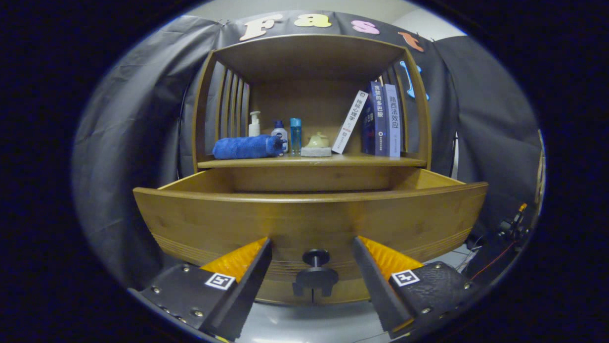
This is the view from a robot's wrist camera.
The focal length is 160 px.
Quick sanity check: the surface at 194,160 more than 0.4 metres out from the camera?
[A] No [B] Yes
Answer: A
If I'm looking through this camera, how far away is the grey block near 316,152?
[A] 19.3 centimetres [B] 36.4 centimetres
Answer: B
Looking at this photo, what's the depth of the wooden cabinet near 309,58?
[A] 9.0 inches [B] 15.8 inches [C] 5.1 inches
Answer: B
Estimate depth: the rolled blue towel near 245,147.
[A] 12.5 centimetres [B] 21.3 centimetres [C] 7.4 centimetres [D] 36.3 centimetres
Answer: D
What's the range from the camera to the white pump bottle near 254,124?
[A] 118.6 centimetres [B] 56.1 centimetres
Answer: B
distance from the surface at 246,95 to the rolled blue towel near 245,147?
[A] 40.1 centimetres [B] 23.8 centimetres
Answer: A
